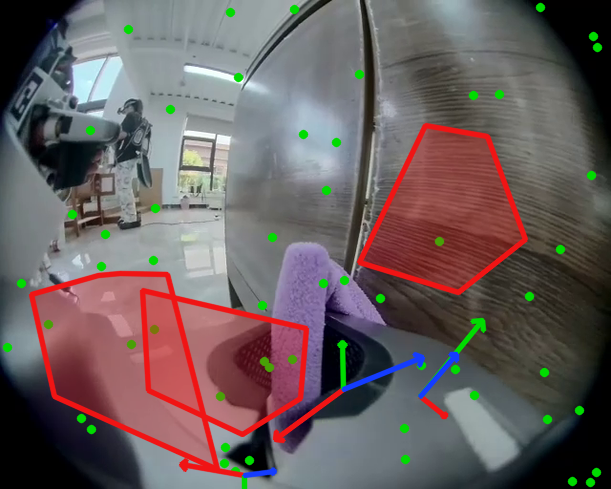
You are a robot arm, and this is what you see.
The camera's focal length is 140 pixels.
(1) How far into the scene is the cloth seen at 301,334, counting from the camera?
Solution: Approx. 0.07 m
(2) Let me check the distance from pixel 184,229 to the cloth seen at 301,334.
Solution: Approx. 1.75 m
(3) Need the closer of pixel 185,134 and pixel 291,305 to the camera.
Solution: Pixel 291,305
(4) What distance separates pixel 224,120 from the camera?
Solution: Approx. 3.15 m
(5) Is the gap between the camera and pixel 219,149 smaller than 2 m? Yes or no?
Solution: No
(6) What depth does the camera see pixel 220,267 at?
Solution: Approx. 0.68 m
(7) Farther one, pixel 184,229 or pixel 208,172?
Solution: Pixel 208,172
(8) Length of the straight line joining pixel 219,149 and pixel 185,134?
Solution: Approx. 1.05 m
